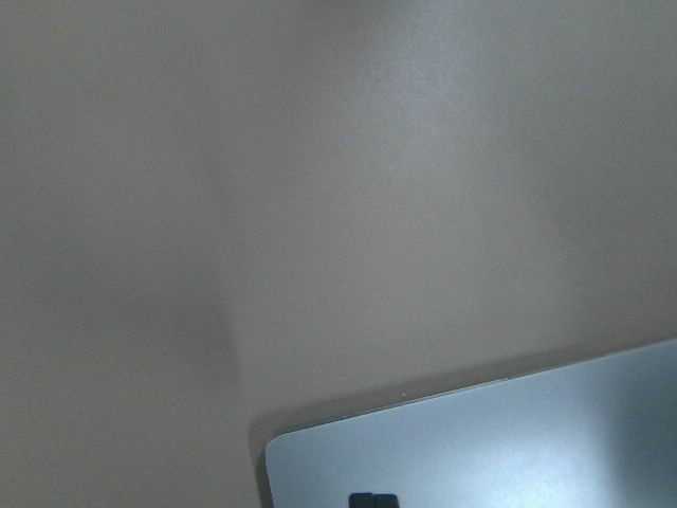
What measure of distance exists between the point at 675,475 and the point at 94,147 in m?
0.337

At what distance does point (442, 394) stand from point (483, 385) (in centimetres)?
2.1

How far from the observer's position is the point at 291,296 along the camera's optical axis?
24.7 centimetres

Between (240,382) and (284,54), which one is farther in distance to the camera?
(284,54)

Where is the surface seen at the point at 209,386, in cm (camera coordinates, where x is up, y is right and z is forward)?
(-6.2, -6.2, 23.7)

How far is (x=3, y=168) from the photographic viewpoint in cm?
24.0

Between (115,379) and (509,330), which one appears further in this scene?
(509,330)

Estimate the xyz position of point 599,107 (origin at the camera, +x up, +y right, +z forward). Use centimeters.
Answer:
(8.6, 15.0, 28.2)

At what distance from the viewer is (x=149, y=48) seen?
10.12 inches

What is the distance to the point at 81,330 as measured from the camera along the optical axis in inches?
9.22

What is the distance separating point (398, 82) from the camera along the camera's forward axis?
270mm

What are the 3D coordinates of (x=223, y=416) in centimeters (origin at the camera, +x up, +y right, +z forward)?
(-7.6, -5.5, 23.6)

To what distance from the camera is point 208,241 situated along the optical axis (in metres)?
0.246

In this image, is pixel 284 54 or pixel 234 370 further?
pixel 284 54

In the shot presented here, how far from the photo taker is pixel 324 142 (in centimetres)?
26.1

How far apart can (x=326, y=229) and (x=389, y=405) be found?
94mm

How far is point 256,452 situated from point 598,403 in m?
0.172

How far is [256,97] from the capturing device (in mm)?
260

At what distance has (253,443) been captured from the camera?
0.235 meters

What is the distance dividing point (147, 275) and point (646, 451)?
0.265 m

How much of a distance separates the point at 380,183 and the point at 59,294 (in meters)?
0.168
